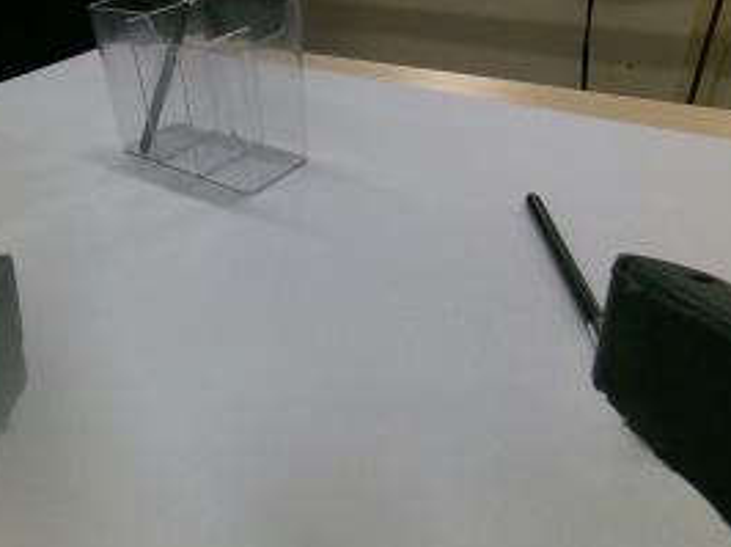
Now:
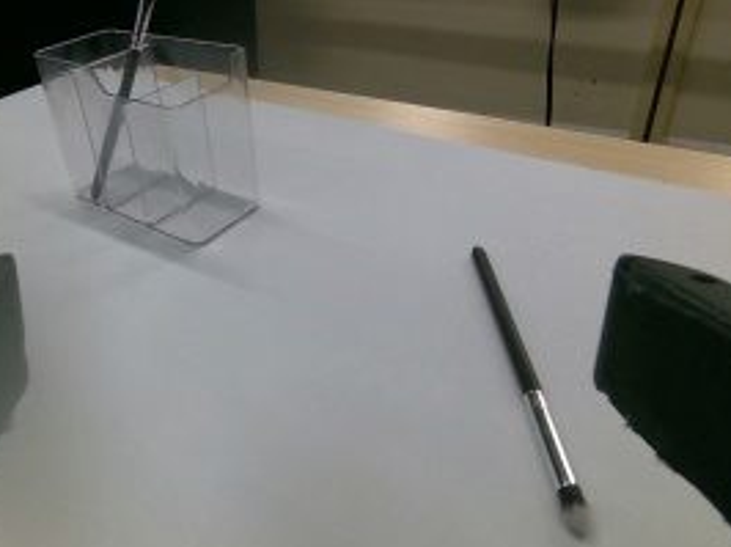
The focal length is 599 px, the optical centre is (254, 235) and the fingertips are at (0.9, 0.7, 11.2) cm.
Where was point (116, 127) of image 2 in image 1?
[169, 75]
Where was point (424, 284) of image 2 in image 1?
[479, 228]
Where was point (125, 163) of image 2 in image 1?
[174, 121]
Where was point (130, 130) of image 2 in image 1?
[184, 82]
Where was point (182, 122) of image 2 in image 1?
[235, 73]
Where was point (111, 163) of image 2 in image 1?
[161, 116]
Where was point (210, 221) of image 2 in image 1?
[261, 172]
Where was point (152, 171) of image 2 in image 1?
[201, 129]
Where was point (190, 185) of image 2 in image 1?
[240, 140]
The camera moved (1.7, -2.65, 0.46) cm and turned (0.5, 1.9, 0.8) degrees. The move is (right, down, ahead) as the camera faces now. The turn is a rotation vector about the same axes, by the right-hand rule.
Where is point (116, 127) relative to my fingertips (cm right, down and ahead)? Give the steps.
Match in image 1: (169, 75)
Lens distortion: small
Without the rotation = (169, 75) rotated by (-0.5, -1.9, -0.8) degrees = (147, 81)
Parallax in y = 81 - 127 = -46 px
Pixels from centre = 81 - 235 = -154 px
Depth = (focal length · move down - pixels from centre · move ahead) / parallax = (599 · (-2.65) - (-154) · 0.46) / (-46) = (-1587.35 - (-70.84)) / (-46) = -1516.51 / (-46) = 33.0 cm
Right of the camera = (x - centre x) · depth / focal length = (116 - 254) · 33.0 / 599 = -7.6 cm
Down from the camera = (y - centre y) · depth / focal length = (127 - 235) · 33.0 / 599 = -5.9 cm
Offset = (right, down, depth) - fingertips = (-7.6, -5.9, 33.0) - (0.9, 0.7, 11.2) = (-8.5, -6.6, 21.8) cm
Between the fingers? no
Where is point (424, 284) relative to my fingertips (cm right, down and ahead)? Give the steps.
Match in image 1: (479, 228)
Lens distortion: small
Without the rotation = (479, 228) rotated by (-0.5, -1.9, -0.8) degrees = (457, 230)
Parallax in y = 230 - 284 = -54 px
Pixels from centre = 230 - 235 = -5 px
Depth = (focal length · move down - pixels from centre · move ahead) / parallax = (599 · (-2.65) - (-5) · 0.46) / (-54) = (-1587.35 - (-2.3)) / (-54) = -1585.05 / (-54) = 29.4 cm
Right of the camera = (x - centre x) · depth / focal length = (424 - 254) · 29.4 / 599 = 8.3 cm
Down from the camera = (y - centre y) · depth / focal length = (284 - 235) · 29.4 / 599 = 2.4 cm
Offset = (right, down, depth) - fingertips = (8.3, 2.4, 29.4) - (0.9, 0.7, 11.2) = (7.4, 1.7, 18.2) cm
Between the fingers? no
